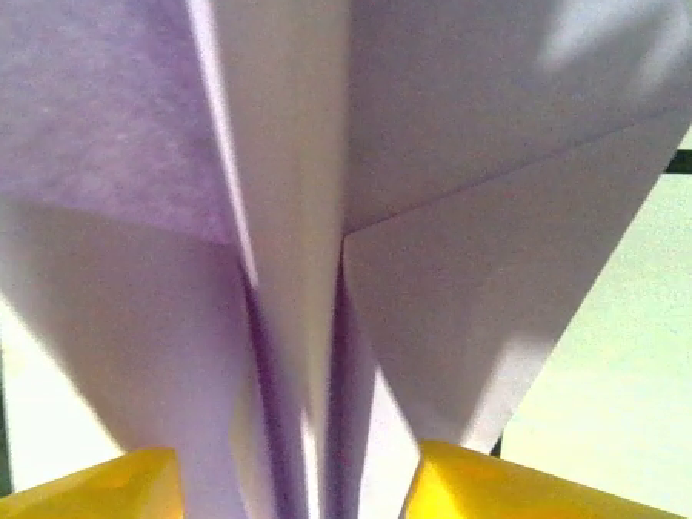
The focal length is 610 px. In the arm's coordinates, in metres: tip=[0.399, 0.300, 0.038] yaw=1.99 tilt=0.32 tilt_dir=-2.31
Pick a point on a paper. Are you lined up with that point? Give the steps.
Paper: at (299, 154)
Where the gripper would land: (294, 458)
Error right in the image ≈ 0.001 m
Error up in the image ≈ 0.049 m
Image right, in the arm's axes = (cos(yaw), sin(yaw)) = (cos(1.99), sin(1.99)) = (-0.407, 0.913)
Image up, in the arm's axes = (-sin(yaw), cos(yaw)) = (-0.913, -0.407)
Move = error right * image right + error up * image up = 0.001 * (-0.407, 0.913) + 0.049 * (-0.913, -0.407) = (-0.045, -0.019) m
Target = tip + move = (0.399, 0.300) + (-0.045, -0.019) = (0.354, 0.281) m
Distance to move = sqrt((-0.045)^2 + (-0.019)^2) = 0.049 m
Lined up (within 0.02 m)? 0.049 >= 0.02, so no
